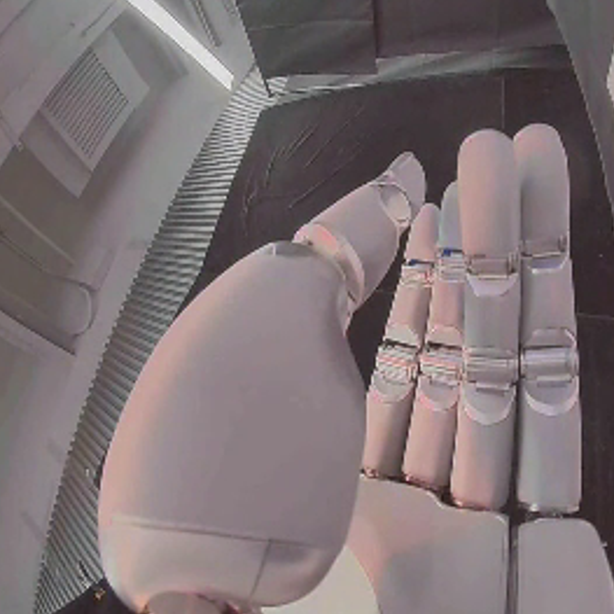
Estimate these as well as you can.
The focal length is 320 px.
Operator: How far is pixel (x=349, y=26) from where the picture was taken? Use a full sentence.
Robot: In camera coordinates, pixel (x=349, y=26) has a depth of 1.122 m.
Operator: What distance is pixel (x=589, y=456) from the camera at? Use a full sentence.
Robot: Pixel (x=589, y=456) sits 0.456 m from the camera.
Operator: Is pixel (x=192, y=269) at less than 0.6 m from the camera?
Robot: No.
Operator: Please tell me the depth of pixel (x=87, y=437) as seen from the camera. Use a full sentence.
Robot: The scene depth at pixel (x=87, y=437) is 1.196 m.
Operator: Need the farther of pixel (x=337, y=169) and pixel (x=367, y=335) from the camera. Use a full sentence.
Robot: Of pixel (x=337, y=169) and pixel (x=367, y=335), the one sitting further away is pixel (x=337, y=169).
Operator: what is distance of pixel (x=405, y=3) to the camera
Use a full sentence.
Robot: The camera is separated from pixel (x=405, y=3) by 0.969 m.
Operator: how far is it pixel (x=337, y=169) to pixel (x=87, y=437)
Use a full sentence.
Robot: Measured in 3D, the distance from pixel (x=337, y=169) to pixel (x=87, y=437) is 1.387 m.
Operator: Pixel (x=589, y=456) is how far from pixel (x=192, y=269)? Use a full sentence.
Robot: The 3D distance between pixel (x=192, y=269) and pixel (x=589, y=456) comes to 1.357 m.
